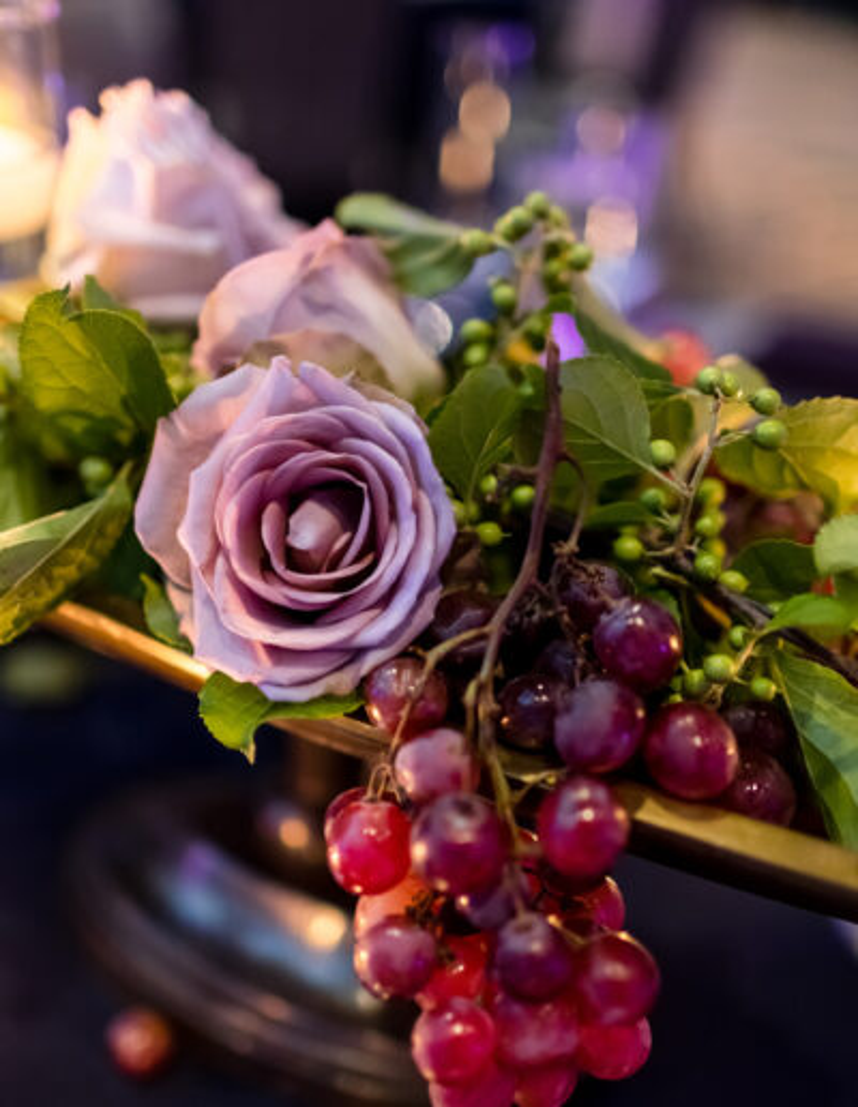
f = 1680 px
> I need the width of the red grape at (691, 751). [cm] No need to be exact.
Approx. 2 centimetres.
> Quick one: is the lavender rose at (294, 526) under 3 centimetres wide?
No.
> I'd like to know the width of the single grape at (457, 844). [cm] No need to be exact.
Approx. 2 centimetres.
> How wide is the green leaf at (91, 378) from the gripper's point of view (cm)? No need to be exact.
Approx. 3 centimetres.
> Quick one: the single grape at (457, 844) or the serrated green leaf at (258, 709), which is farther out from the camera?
The serrated green leaf.
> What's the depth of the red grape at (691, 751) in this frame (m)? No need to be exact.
Approx. 0.33 metres.
